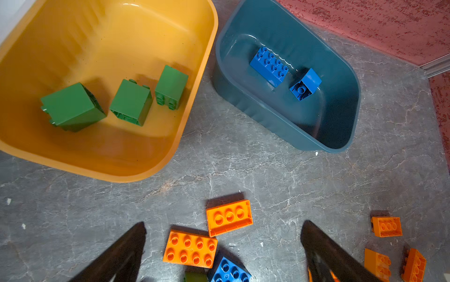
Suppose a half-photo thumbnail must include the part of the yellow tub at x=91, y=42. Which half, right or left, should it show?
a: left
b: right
a
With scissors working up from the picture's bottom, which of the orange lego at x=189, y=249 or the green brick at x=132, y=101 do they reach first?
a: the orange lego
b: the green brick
a
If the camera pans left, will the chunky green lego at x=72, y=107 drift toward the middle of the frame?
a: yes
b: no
a
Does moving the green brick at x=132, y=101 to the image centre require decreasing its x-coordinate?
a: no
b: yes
a
